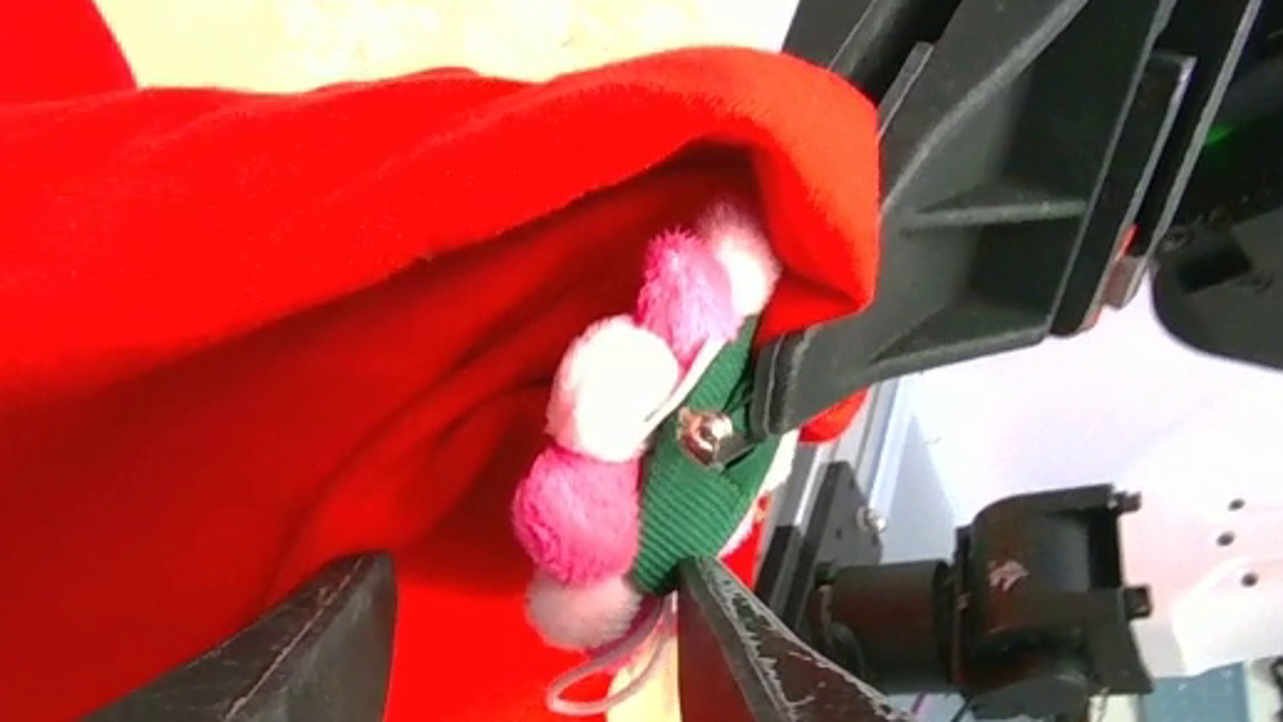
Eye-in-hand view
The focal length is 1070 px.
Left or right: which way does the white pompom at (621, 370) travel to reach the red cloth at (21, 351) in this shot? Left.
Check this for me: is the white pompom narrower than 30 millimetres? Yes.
